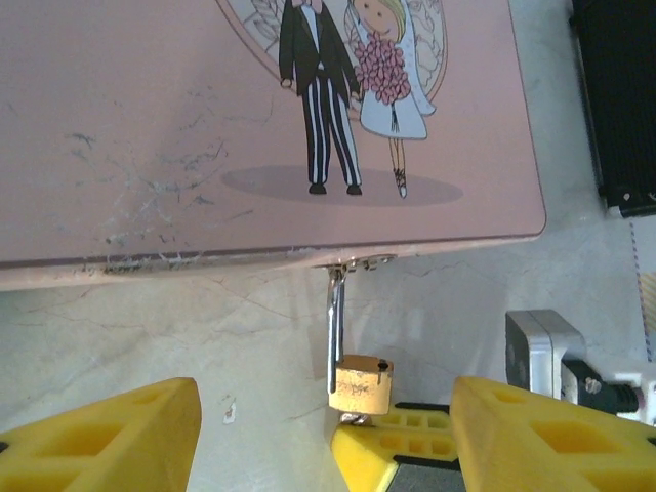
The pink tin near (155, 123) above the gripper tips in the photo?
Yes.
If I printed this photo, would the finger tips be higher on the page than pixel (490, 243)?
No.
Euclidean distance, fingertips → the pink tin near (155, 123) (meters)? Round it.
Around 0.08 meters to the pink tin near (155, 123).
